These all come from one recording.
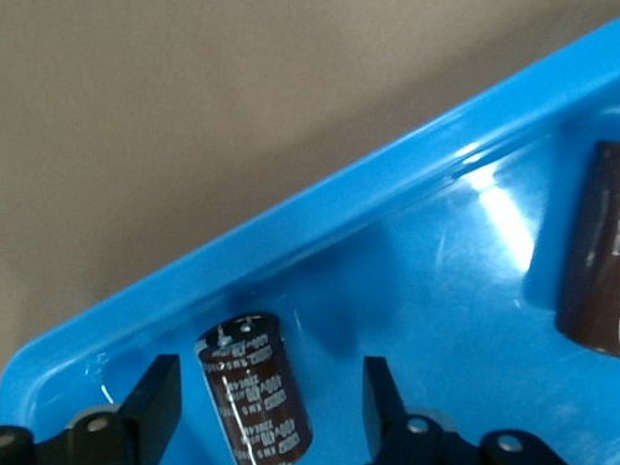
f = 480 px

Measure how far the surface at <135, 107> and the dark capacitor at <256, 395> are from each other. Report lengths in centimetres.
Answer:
Approx. 10.5 centimetres.
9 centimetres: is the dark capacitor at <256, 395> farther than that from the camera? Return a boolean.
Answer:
True
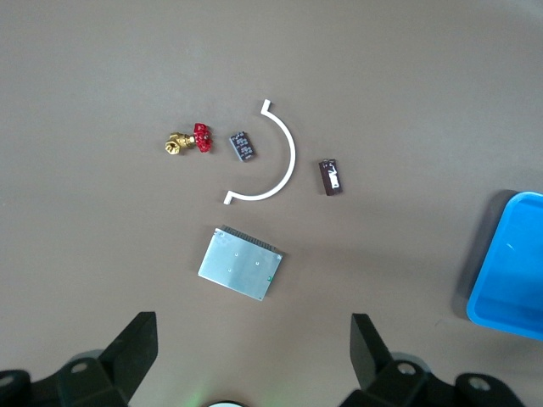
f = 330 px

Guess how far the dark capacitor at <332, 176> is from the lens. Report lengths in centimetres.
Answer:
Approx. 58.3 centimetres.
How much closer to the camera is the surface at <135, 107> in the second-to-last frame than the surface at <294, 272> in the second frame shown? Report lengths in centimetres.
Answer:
47.7 centimetres.
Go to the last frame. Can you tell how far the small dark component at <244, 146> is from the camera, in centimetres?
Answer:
Approx. 57.5 centimetres.
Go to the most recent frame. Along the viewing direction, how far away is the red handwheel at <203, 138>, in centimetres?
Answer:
Approx. 55.7 centimetres.
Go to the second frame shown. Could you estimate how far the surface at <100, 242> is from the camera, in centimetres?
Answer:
Approx. 63.9 centimetres.
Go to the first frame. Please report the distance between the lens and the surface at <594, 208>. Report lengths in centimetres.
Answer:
Approx. 14.3 centimetres.
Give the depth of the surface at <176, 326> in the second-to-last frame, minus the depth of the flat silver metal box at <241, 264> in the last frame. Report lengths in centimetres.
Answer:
-43.2 centimetres.
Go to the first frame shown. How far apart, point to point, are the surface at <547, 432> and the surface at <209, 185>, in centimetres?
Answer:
Approx. 15.0 centimetres.
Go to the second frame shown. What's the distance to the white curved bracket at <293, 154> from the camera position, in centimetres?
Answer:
Approx. 58.1 centimetres.
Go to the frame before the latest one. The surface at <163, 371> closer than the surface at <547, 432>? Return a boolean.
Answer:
True
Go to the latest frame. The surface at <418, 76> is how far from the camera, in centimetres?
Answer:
Approx. 56.8 centimetres.
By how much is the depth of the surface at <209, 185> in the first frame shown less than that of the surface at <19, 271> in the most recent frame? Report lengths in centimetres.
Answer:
48.6 centimetres.
